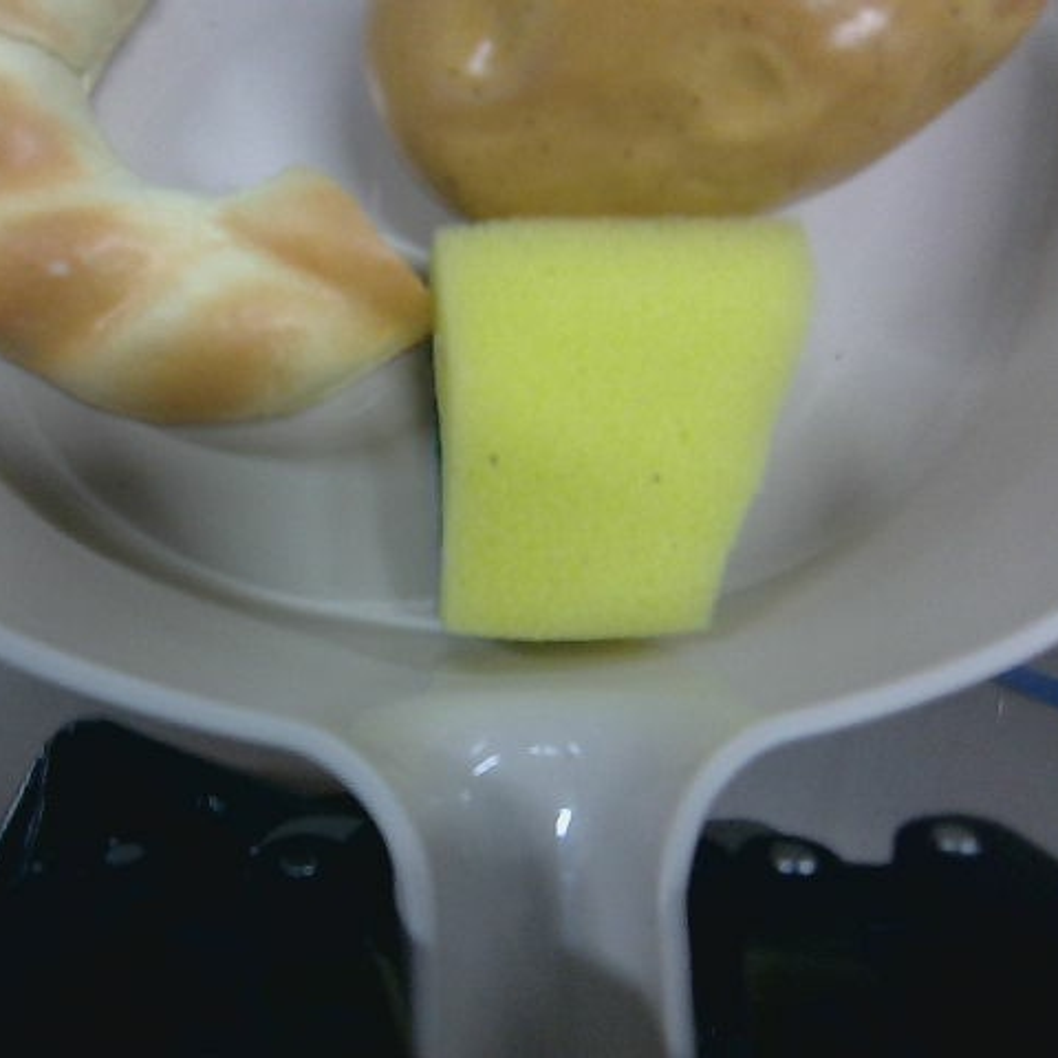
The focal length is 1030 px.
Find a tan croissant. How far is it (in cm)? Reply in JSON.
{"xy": [164, 303], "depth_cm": 14.6}
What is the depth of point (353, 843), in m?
0.114
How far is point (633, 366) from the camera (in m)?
0.141
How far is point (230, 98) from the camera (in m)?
0.179
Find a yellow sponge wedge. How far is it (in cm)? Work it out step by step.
Pixel: (616, 353)
Endpoints: (622, 221), (622, 635)
Size in pixels = 635 - 221 = 414 px
Physical size ≈ 5.8 cm
Depth = focal length × physical size / size in pixels = 1030 × 5.8 / 414 = 14.4 cm
